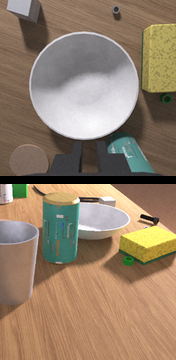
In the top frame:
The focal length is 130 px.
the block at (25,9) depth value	21.7 centimetres.
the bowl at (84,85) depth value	26.9 centimetres.
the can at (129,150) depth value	22.0 centimetres.
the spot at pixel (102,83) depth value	26.7 centimetres.
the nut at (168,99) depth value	27.1 centimetres.
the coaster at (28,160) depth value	29.8 centimetres.
